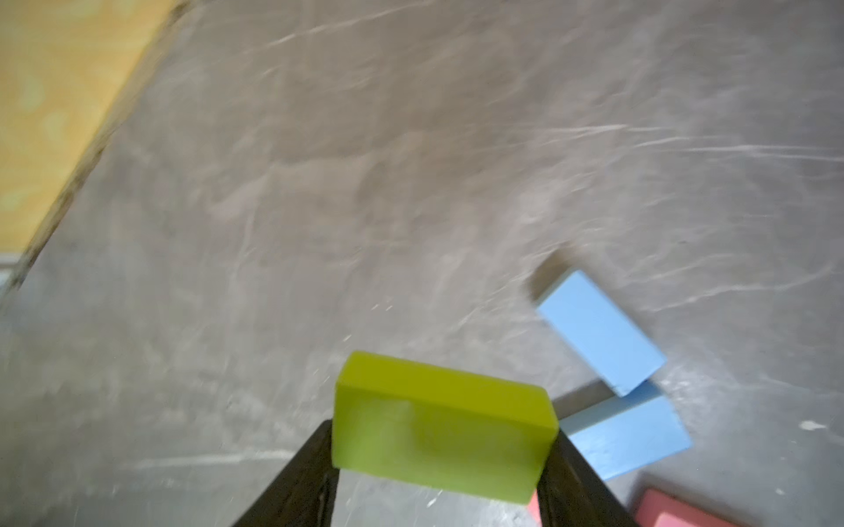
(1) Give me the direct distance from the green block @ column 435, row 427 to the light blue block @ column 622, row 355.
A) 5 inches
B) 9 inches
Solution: A) 5 inches
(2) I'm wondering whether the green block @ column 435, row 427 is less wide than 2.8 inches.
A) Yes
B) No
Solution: A) Yes
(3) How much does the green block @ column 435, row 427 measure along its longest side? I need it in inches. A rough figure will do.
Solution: 2 inches
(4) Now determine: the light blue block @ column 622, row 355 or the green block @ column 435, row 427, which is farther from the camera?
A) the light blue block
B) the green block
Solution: A) the light blue block
